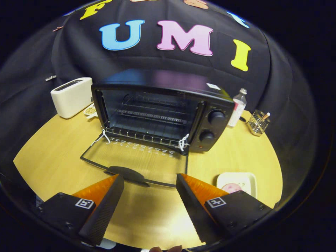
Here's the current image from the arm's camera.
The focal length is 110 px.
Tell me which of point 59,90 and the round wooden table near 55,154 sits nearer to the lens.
round wooden table near 55,154
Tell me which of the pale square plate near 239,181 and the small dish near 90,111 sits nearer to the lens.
pale square plate
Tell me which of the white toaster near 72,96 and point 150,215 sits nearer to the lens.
point 150,215
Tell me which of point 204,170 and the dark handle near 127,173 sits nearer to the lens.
dark handle near 127,173
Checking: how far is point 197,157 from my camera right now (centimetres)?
32.7
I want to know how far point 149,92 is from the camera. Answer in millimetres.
219
